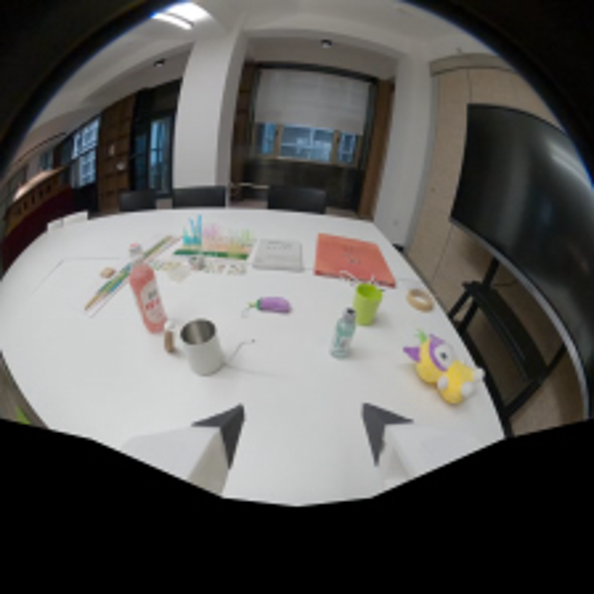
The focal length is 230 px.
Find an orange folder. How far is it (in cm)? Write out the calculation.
Position in the image: (354, 258)
Endpoints: (317, 253), (388, 266)
Size in the image = √((388 − 317)² + (266 − 253)²) = 72 px
Physical size ≈ 29.2 cm
Depth = focal length × physical size / size in the image = 230 × 29.2 / 72 = 93.3 cm
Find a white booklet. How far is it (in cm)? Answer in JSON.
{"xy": [279, 253], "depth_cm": 85.9}
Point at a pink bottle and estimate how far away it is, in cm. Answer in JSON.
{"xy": [147, 298], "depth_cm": 42.9}
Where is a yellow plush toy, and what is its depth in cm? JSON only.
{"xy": [441, 367], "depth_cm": 40.4}
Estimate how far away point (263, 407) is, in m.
0.386
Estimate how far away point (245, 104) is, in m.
3.084
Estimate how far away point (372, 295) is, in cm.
60.0
